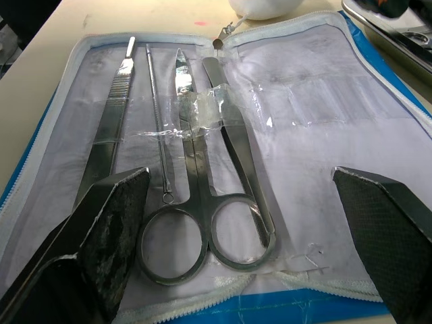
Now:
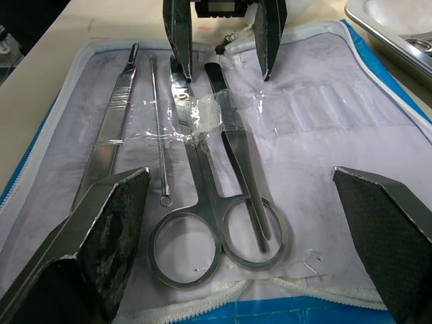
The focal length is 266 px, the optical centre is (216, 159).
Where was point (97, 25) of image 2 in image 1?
[92, 21]
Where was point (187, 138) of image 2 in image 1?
[187, 134]
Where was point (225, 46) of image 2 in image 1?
[223, 41]
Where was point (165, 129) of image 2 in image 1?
[164, 125]
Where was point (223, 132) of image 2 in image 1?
[223, 127]
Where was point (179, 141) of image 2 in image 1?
[179, 137]
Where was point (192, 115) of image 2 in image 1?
[192, 111]
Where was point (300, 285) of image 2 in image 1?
[302, 278]
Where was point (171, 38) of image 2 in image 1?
moved
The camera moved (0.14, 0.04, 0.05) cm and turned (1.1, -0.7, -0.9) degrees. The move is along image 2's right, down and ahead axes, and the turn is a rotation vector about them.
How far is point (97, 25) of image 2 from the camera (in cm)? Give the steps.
Match in image 1: (92, 21)
Lens distortion: small
Without the rotation = (92, 21) rotated by (-1.1, 0.7, 0.9) degrees = (99, 26)
Disparity in x = 99 − 97 = 2 px, too small to triangulate
Estimated depth ≈ 20.8 cm
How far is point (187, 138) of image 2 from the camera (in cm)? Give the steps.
Match in image 1: (187, 134)
Lens distortion: small
Without the rotation = (187, 134) rotated by (-1.1, 0.7, 0.9) degrees = (191, 139)
Disparity in x = 191 − 187 = 4 px, too small to triangulate
Estimated depth ≈ 11.6 cm
